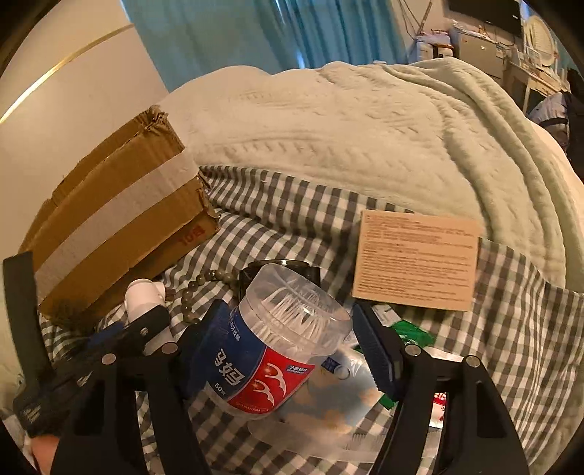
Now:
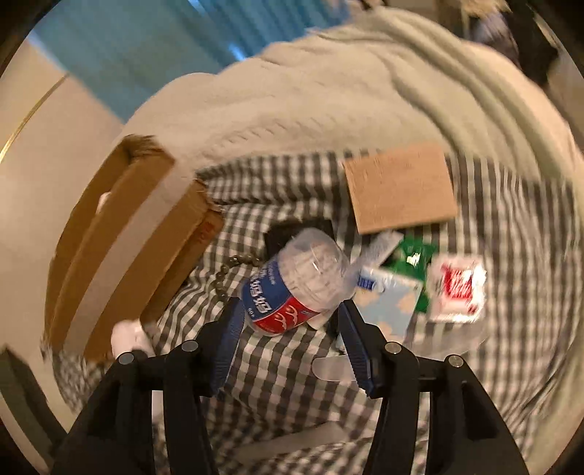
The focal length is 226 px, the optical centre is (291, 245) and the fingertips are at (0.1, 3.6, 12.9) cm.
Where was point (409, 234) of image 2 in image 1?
[407, 315]
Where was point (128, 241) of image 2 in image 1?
[108, 217]
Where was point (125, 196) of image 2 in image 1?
[116, 171]
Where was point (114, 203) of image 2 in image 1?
[103, 174]
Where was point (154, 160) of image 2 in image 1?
[157, 142]
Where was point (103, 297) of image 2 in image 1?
[68, 263]
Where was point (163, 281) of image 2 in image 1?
[134, 270]
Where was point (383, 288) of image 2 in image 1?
[347, 374]
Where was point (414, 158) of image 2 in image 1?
[444, 229]
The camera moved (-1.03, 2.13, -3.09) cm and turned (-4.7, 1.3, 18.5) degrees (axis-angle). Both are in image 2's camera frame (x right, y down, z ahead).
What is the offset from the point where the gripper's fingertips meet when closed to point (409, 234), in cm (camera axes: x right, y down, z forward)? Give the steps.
Match in image 1: (407, 315)
Lens distortion: too large to triangulate
Estimated depth ≈ 20.3 cm
Right of the camera ≈ 11.7 cm
Down from the camera ≈ -1.0 cm
Offset = (right, down, depth) - fingertips = (11.7, -1.0, 20.3) - (0.1, 3.6, 12.9) = (11.6, -4.6, 7.4) cm
Between the fingers? no
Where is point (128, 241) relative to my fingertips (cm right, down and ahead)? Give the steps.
Match in image 1: (108, 217)
Lens distortion: too large to triangulate
Estimated depth ≈ 18.0 cm
Right of the camera ≈ -16.0 cm
Down from the camera ≈ -0.4 cm
Offset = (right, down, depth) - fingertips = (-16.0, -0.4, 18.0) - (0.1, 3.6, 12.9) = (-16.1, -4.0, 5.1) cm
Between the fingers? no
